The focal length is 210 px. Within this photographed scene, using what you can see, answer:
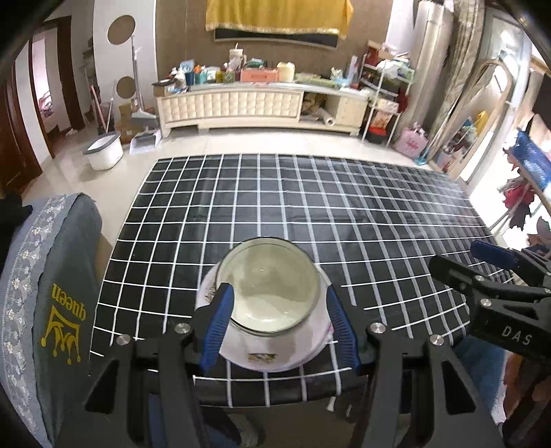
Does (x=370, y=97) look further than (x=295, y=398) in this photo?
Yes

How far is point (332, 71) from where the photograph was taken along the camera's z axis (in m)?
1.461

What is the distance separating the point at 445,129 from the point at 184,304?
8.129ft

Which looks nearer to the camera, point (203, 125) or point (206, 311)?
point (206, 311)

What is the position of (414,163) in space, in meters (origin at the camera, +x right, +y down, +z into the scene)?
(1.324, -0.662, 1.666)

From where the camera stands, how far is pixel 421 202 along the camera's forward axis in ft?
1.742

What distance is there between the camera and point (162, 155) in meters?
1.310

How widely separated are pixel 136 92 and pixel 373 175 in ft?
5.717

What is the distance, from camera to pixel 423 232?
0.454 m

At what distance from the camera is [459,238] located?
457 mm

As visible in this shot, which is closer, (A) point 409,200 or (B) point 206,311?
(B) point 206,311

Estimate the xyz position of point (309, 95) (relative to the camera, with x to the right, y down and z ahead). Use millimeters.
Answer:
(280, -1232, 1612)

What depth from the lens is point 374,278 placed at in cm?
36.0

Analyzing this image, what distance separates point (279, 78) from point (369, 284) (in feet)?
5.265

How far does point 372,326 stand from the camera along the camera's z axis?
75 millimetres

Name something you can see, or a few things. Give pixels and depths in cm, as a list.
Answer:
- white bowl [272,293]: 21.9 cm
- table [379,214]: 47.4 cm
- floral-print plate [276,358]: 22.5 cm

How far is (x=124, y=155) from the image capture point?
129.8cm

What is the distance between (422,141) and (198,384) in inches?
89.78
